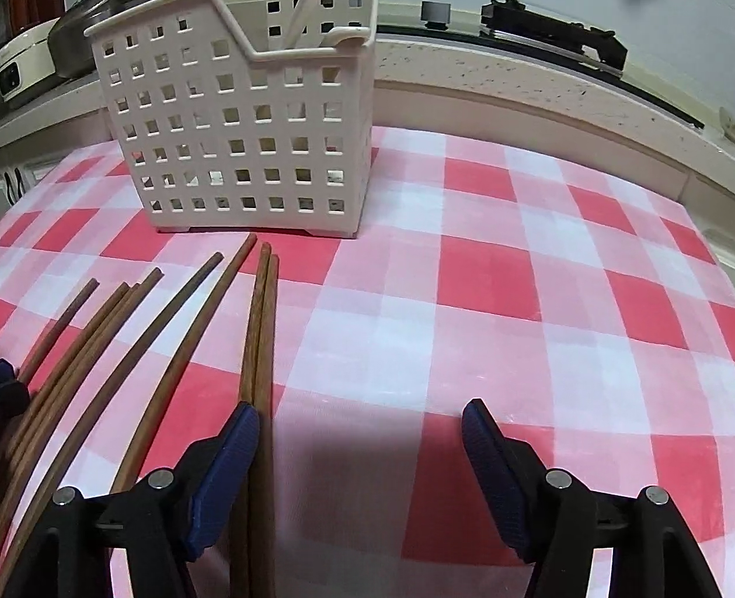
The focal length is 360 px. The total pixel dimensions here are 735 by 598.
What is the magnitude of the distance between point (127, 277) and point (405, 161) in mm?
223

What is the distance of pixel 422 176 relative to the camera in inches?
10.35

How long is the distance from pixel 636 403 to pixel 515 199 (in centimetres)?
16.9

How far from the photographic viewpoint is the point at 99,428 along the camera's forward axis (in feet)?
0.39

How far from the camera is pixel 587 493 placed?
0.06 metres

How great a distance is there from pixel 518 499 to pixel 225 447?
7.5 centimetres

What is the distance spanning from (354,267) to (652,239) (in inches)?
10.01

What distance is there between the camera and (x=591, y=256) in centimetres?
20.7

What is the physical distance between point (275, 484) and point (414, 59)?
31.2cm

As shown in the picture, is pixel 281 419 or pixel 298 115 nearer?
pixel 281 419

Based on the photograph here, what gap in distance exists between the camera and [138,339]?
153 millimetres

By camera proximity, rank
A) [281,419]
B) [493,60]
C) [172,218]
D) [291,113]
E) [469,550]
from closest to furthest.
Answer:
[469,550], [281,419], [291,113], [172,218], [493,60]

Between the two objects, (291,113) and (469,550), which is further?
(291,113)

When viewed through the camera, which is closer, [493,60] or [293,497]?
[293,497]

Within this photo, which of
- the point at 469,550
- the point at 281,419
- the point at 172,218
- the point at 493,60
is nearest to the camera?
the point at 469,550

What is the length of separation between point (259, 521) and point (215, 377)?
2.56 inches

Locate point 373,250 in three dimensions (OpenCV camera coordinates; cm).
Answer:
(0.4, -2.7, 20.1)

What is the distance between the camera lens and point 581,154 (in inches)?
11.68

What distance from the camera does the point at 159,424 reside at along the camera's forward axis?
12.5 cm

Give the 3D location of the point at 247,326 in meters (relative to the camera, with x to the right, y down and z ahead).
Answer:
(-0.056, 0.012, 0.162)

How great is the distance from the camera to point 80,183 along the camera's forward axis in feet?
0.95

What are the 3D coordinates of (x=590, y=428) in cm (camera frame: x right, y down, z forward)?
(9.7, 5.5, 12.7)

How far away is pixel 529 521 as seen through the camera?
0.06 meters
